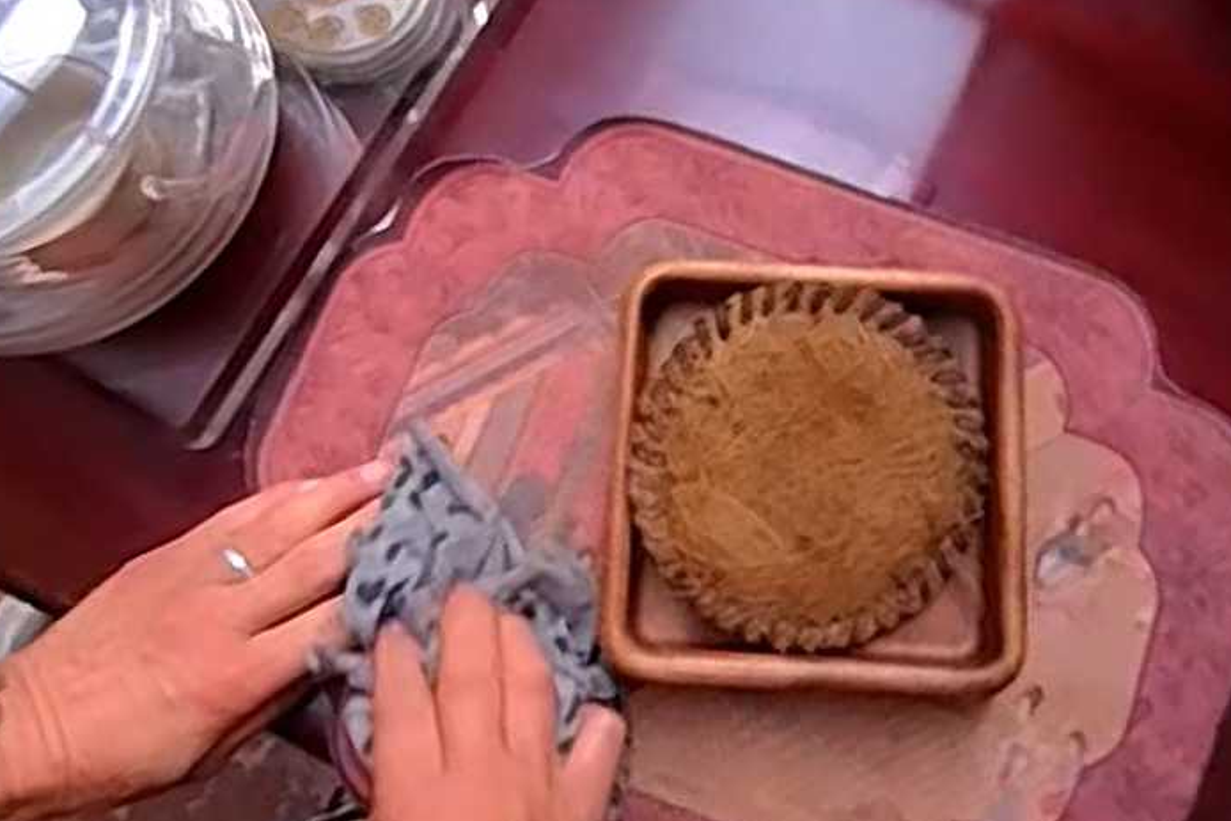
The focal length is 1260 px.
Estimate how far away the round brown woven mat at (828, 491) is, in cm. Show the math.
Edge pixels: (807, 281), (807, 654)
Real size ≈ 13.4 cm
Size in pixels = 654 − 281 = 373 px
Depth = focal length × real size ÷ size in pixels = 1260 × 13.4 ÷ 373 = 45.3 cm
